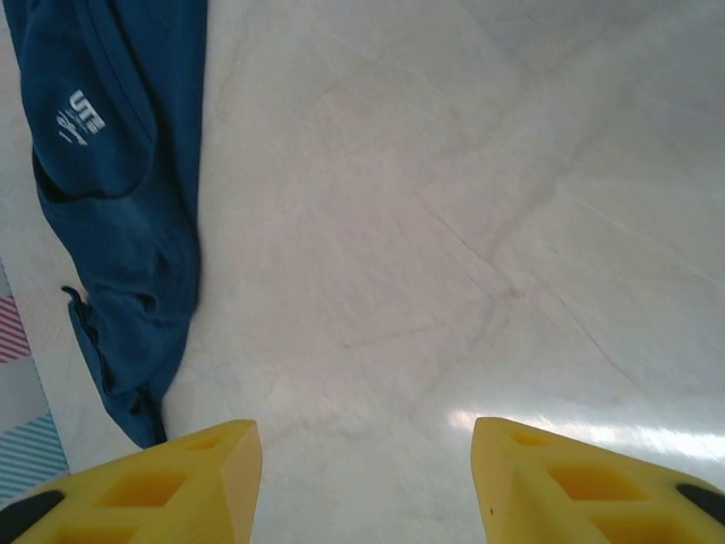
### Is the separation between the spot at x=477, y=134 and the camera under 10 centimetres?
No.

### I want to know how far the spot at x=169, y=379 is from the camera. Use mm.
I'd estimate 357 millimetres.

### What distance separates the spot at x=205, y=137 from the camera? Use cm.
Its depth is about 26.5 centimetres.

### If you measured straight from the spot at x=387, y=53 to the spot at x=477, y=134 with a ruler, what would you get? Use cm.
It's about 5.3 centimetres.

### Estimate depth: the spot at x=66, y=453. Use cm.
Roughly 58.4 centimetres.

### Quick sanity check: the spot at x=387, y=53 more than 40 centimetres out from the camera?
No.

